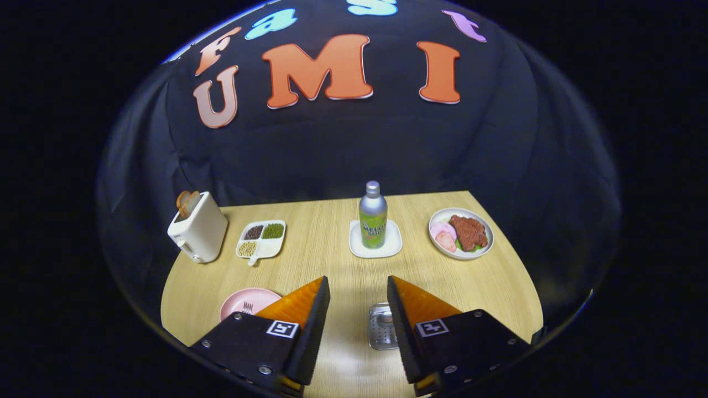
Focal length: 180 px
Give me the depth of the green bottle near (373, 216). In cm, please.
37.4
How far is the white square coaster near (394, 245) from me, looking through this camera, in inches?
18.2
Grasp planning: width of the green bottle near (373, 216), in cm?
6.0
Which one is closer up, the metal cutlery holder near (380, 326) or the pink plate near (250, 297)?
metal cutlery holder
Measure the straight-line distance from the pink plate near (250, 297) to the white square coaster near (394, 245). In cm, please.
40.0
